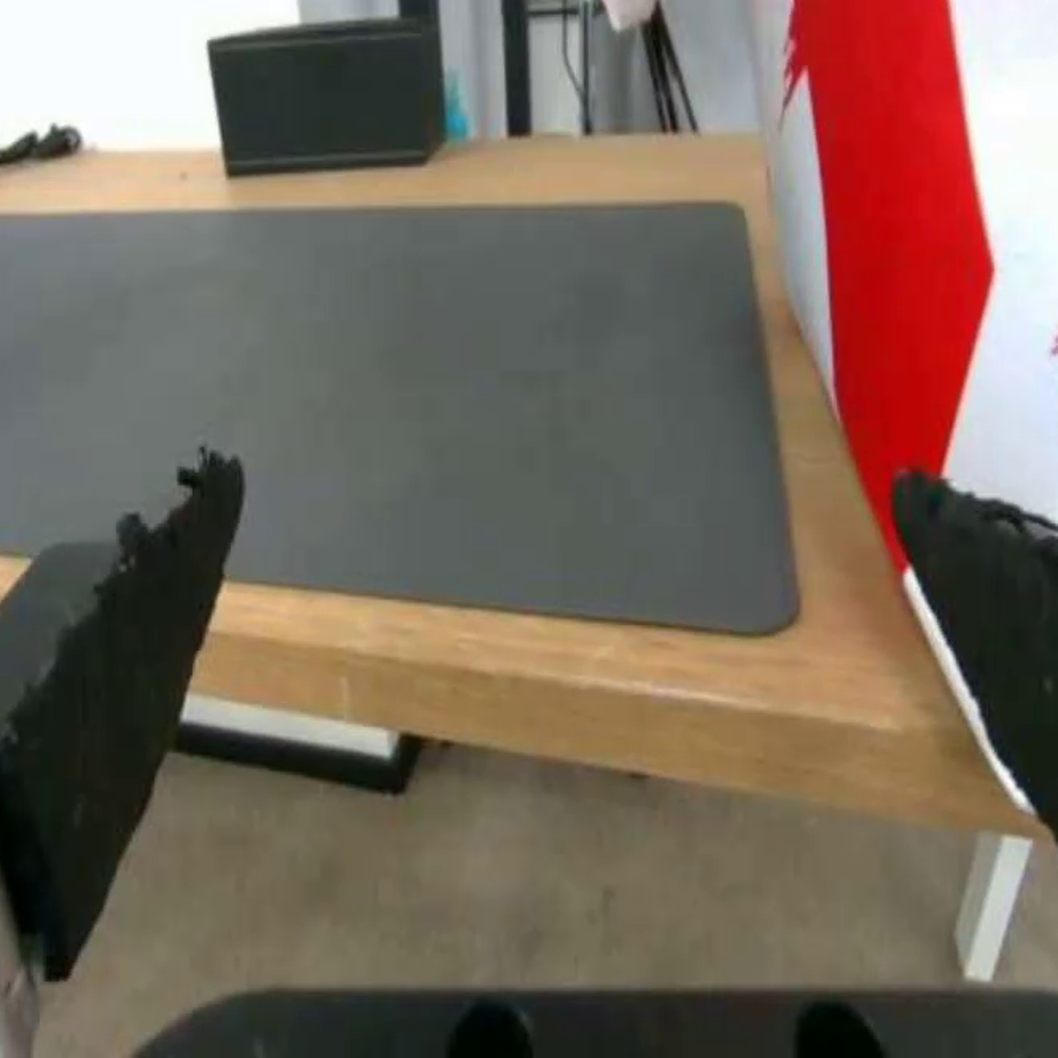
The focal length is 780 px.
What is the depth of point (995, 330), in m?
0.162
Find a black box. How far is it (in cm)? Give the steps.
Pixel: (328, 93)
Opposite edges: (216, 103), (441, 88)
Size in pixels = sqrt((441 - 216)**2 + (103 - 88)**2) = 225 px
Actual size ~ 21.5 cm
Depth = focal length * actual size / size in pixels = 780 * 21.5 / 225 = 74.5 cm
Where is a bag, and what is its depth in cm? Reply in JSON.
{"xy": [1054, 233], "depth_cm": 14.9}
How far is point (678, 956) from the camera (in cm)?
100.8
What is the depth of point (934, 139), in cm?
16.7
